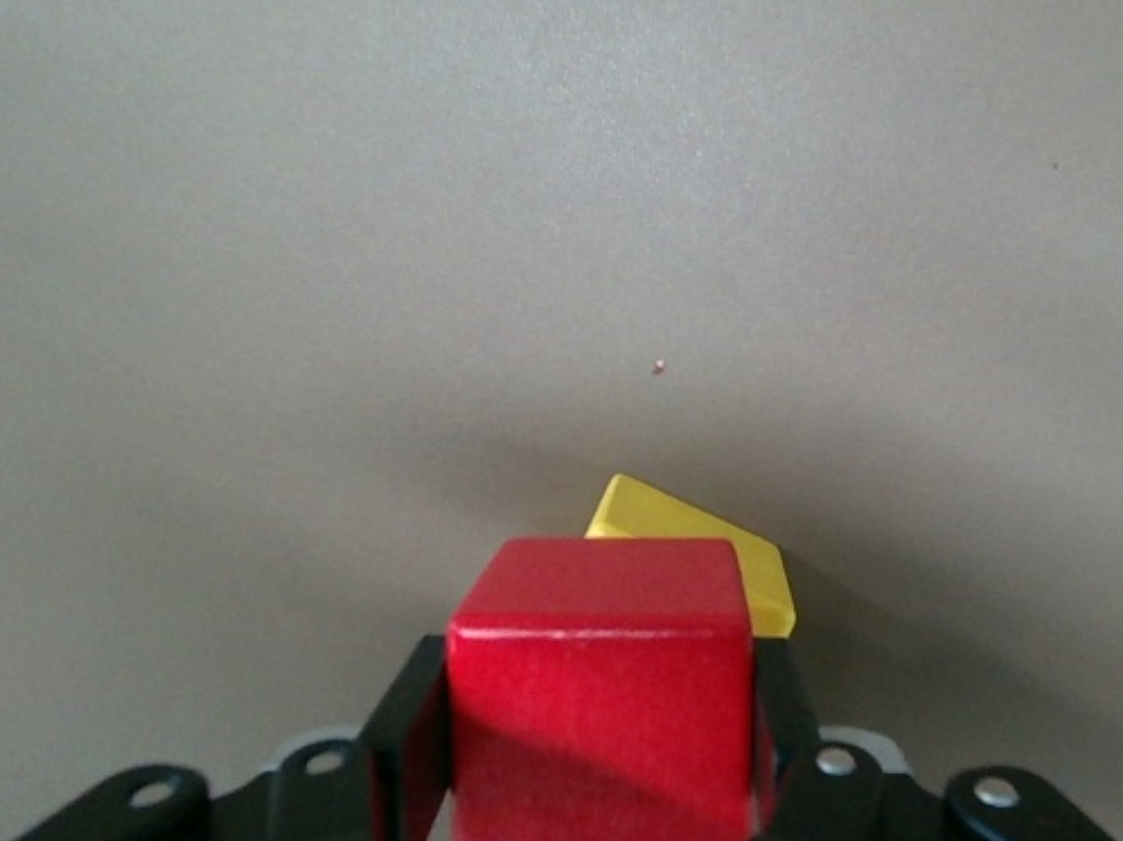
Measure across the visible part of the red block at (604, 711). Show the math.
Physical size ≈ 4.8 cm
Opposite edges: (449, 711), (754, 711)
Size in pixels = 754 − 449 = 305 px
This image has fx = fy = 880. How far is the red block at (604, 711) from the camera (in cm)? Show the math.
Depth = focal length × physical size / size in pixels = 880 × 4.8 / 305 = 13.8 cm
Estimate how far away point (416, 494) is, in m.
0.241
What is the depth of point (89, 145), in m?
0.234
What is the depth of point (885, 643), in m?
0.240
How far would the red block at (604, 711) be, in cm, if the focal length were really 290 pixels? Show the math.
Depth = focal length × physical size / size in pixels = 290 × 4.8 / 305 = 4.6 cm
